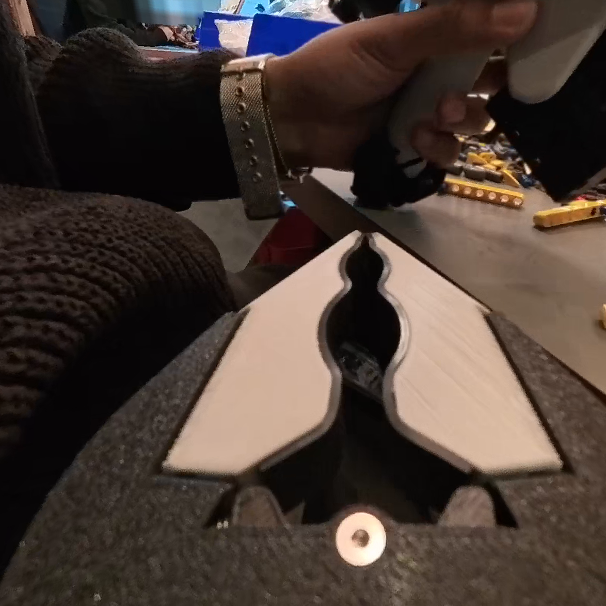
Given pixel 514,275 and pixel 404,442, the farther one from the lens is pixel 514,275.
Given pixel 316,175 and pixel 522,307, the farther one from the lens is pixel 316,175.
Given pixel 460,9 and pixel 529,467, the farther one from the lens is pixel 460,9.
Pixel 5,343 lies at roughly 8.1 cm from the camera.
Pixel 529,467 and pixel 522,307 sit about 10.0 cm from each other.
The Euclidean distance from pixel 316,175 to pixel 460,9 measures 14.8 cm.
